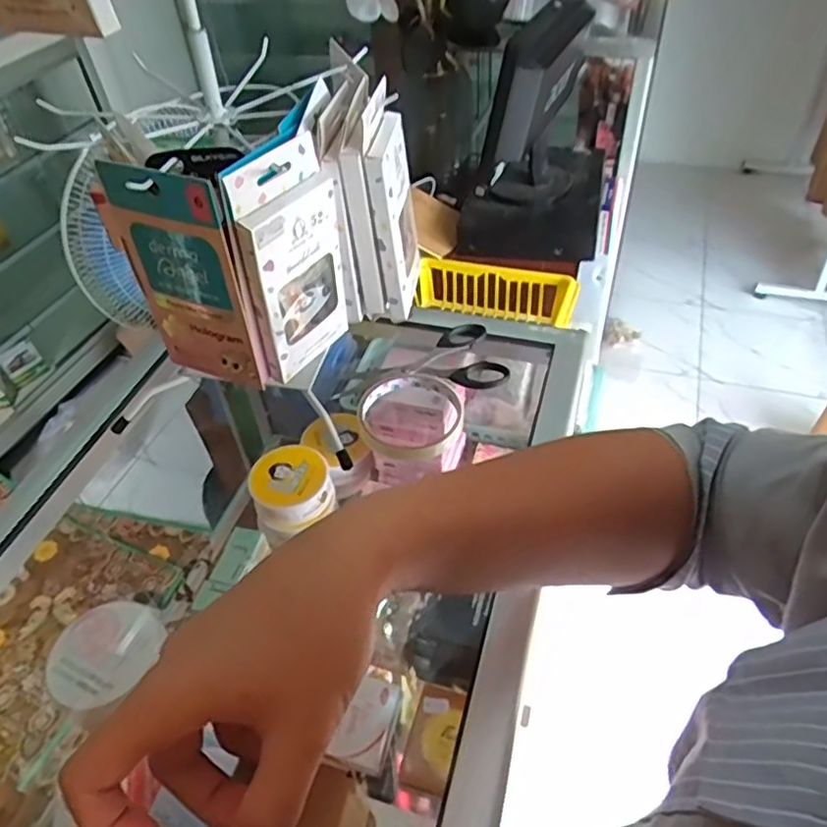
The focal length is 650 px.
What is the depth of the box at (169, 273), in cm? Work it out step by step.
Opposite edges: (142, 166), (252, 387)
Actual size ~ 15.1 cm
Size in pixels = sqrt((252 - 142)**2 + (387 - 166)**2) = 247 px
Distance from the camera = focal length * actual size / size in pixels = 650 * 15.1 / 247 = 39.7 cm
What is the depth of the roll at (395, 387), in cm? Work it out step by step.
Opposite edges: (357, 415), (464, 415)
Actual size ~ 8.7 cm
Size in pixels = 464 - 357 = 107 px
Distance from the camera = focal length * actual size / size in pixels = 650 * 8.7 / 107 = 52.9 cm
